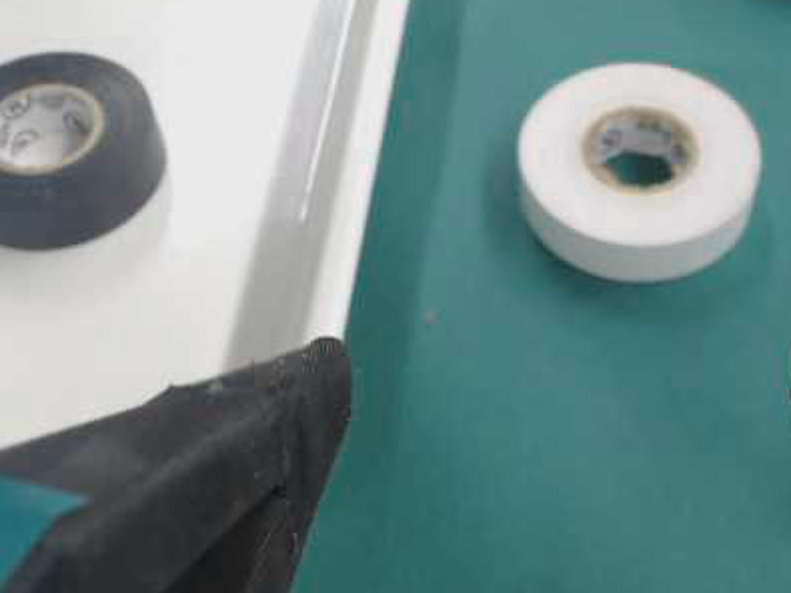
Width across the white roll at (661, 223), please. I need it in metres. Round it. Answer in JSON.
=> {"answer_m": 0.07}
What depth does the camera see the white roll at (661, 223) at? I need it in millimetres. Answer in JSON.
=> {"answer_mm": 384}
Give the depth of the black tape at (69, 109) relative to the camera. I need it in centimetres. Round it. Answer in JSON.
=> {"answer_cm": 40}
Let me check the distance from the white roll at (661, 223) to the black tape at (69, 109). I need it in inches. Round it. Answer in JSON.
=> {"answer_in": 8}
